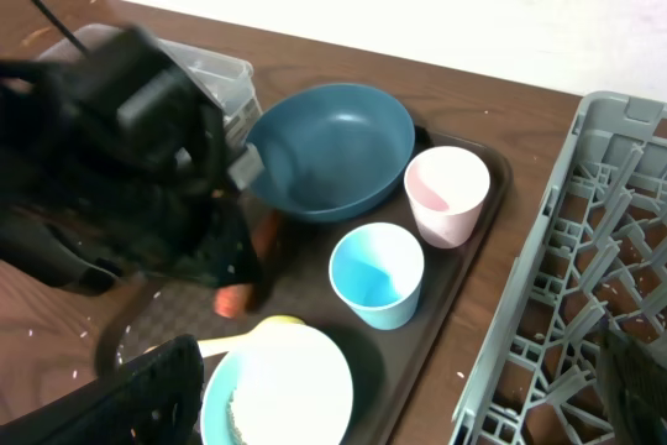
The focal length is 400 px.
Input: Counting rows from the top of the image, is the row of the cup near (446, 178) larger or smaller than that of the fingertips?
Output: smaller
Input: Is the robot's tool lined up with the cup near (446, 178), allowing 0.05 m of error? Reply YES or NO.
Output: NO
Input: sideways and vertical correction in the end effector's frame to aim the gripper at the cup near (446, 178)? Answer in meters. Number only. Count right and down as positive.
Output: 0.051, 0.053
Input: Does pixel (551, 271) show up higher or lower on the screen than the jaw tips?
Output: higher
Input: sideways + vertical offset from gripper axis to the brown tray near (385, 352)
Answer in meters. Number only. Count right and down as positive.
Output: -0.006, 0.188
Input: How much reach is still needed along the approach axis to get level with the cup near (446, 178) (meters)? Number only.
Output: 0.299
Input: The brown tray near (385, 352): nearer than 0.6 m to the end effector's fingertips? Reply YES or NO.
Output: YES
